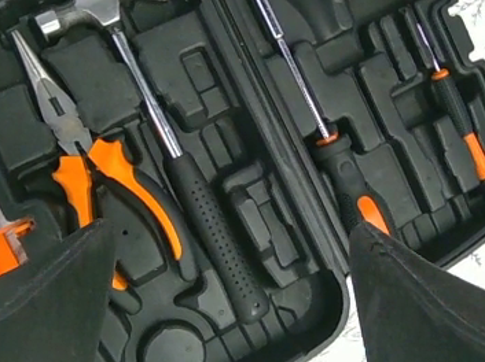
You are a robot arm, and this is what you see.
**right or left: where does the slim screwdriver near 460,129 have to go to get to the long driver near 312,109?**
left

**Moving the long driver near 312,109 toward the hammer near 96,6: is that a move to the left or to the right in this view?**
left

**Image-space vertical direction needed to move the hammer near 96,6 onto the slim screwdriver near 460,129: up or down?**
down

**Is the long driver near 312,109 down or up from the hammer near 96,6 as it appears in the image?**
down

